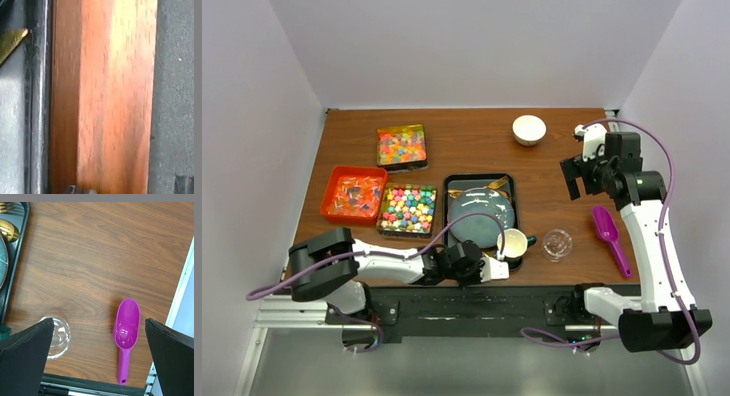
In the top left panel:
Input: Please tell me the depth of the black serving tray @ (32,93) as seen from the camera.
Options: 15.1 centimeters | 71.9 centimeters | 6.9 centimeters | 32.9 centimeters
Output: 15.1 centimeters
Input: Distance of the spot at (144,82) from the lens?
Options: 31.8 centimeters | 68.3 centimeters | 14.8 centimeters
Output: 14.8 centimeters
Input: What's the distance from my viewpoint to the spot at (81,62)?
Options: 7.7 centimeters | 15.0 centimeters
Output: 15.0 centimeters
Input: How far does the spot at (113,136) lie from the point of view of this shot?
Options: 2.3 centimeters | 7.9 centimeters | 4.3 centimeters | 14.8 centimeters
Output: 14.8 centimeters
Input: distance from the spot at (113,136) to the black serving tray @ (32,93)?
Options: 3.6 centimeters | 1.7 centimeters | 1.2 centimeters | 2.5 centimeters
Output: 3.6 centimeters
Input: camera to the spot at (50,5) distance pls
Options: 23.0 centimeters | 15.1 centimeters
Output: 15.1 centimeters
